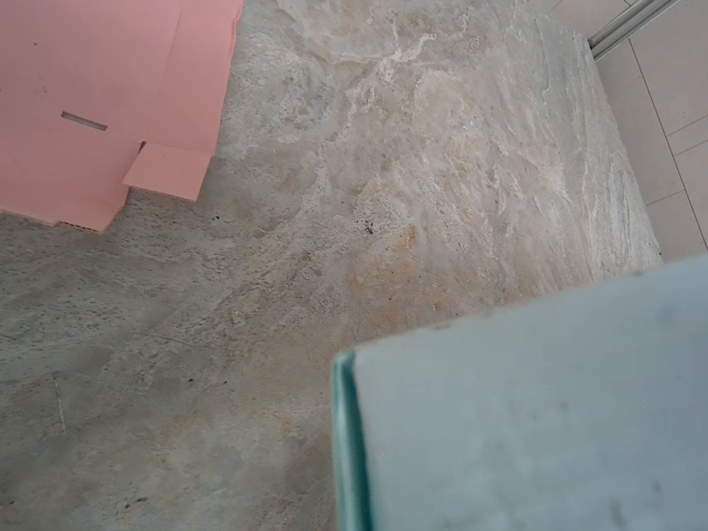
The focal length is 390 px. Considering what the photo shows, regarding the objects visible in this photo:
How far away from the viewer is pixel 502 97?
484 mm

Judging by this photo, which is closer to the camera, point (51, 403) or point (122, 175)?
point (51, 403)

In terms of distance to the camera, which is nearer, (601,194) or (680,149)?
(601,194)

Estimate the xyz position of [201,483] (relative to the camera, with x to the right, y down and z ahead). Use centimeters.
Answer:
(-7.7, 10.5, 20.8)

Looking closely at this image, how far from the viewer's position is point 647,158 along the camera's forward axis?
687 millimetres

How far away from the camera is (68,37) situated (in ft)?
0.785

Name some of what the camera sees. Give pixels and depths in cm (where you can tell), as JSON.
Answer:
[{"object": "flat pink box blank", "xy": [26, 46], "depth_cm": 22.7}, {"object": "blue wall", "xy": [635, 410]}]

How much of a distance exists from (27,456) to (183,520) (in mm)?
72

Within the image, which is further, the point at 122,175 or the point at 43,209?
the point at 122,175

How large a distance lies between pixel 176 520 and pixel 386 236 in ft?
0.703

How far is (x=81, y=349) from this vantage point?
0.659 ft

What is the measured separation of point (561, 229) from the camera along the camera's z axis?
470 mm

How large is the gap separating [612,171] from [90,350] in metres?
0.702

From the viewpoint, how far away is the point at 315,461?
240 millimetres

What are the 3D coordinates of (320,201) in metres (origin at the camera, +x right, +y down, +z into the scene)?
(-0.024, -0.044, 0.296)

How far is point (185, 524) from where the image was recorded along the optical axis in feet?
0.657

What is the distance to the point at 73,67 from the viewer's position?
0.235 m

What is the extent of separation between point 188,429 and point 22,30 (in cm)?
21.9
